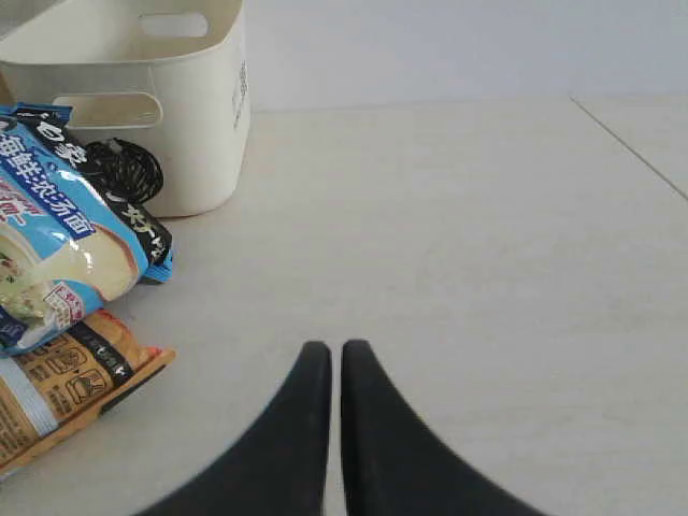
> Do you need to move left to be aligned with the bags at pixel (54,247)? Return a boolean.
True
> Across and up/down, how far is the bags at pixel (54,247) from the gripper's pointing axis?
Left: 16.7 centimeters and down: 4.5 centimeters
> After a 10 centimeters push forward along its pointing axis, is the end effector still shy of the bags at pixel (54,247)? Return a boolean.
True
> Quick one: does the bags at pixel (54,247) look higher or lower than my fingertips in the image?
Higher
